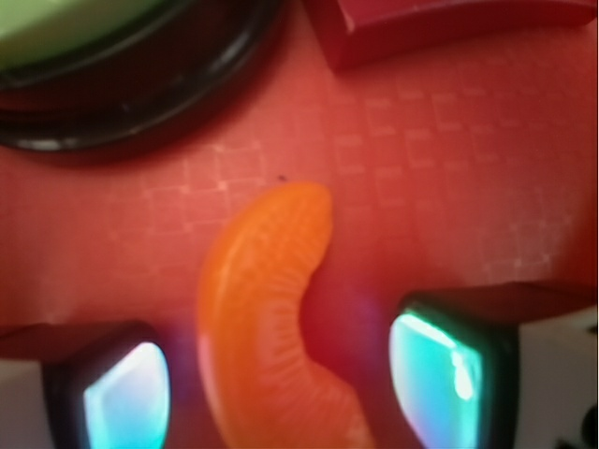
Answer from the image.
For the log: distance between point [392, 57] and point [17, 305] (centimetres)? Roughly is fine. Don't use digits. Answer: Ten centimetres
For the log: distance between point [152, 356] and point [257, 63] (centimetres)? Roughly is fine. Don't use digits. Answer: Seven centimetres
For the log: distance between point [580, 116] and point [350, 142] (centimetres)? Roughly is fine. Don't use digits. Answer: Seven centimetres
Are the camera and point [152, 356] separated by more than 9.3 centimetres? (yes/no) Answer: No
What is the distance between the camera and point [350, 142] (centimetres)? Roughly is fine. Don't use digits. Answer: Seven centimetres
Can you tell how far point [580, 116] is from the camera (centimetres)? Roughly is fine. Don't use digits. Answer: Seven centimetres
